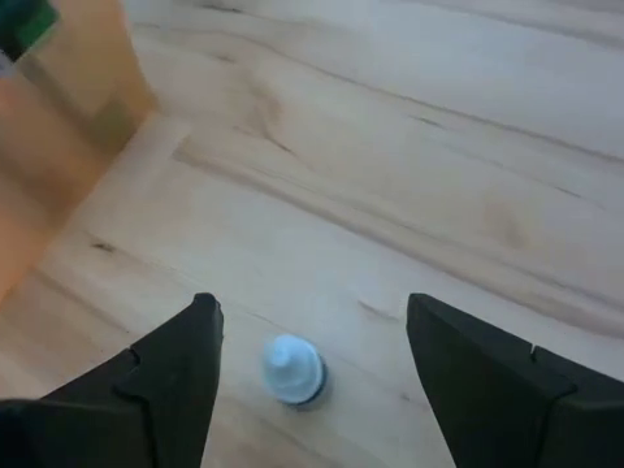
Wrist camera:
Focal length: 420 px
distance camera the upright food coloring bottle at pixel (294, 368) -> 107 mm
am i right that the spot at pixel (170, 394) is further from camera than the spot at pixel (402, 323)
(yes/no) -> No
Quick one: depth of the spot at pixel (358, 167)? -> 184 mm
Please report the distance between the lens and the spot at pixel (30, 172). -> 162 mm
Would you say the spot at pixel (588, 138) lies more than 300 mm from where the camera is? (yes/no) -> No
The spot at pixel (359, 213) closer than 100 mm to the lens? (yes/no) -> No
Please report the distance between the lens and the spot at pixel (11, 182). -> 156 mm
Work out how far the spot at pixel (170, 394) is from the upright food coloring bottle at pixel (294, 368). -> 46 mm
